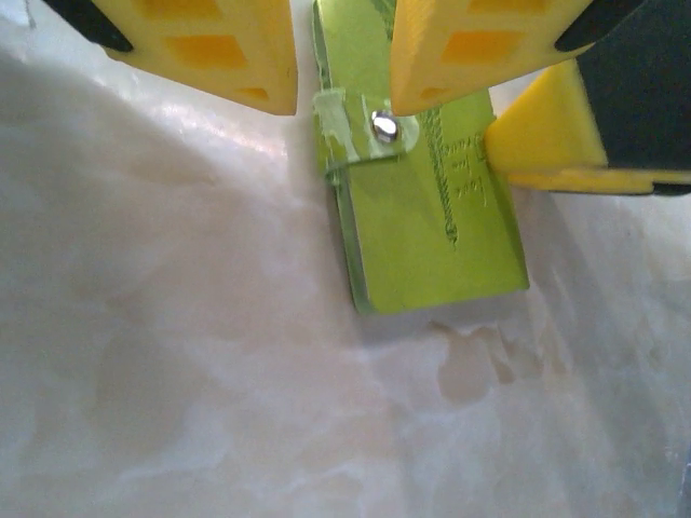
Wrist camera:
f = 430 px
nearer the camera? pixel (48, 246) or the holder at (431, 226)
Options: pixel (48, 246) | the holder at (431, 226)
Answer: pixel (48, 246)
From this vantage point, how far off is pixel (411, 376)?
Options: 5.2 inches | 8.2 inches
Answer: 5.2 inches
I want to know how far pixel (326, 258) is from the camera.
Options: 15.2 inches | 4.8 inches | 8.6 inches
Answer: 4.8 inches
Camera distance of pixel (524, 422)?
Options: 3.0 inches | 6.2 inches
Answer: 6.2 inches
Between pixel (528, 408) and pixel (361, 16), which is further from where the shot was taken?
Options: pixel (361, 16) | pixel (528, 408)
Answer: pixel (528, 408)
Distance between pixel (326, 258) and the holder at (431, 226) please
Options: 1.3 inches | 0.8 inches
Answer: 1.3 inches
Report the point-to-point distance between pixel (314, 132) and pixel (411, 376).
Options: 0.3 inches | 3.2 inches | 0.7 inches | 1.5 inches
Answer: 3.2 inches
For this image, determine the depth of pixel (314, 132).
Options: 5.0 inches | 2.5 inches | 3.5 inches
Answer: 5.0 inches
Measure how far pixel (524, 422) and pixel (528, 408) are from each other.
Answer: 0.2 inches
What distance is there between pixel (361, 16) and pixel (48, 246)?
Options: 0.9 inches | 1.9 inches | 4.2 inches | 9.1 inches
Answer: 4.2 inches
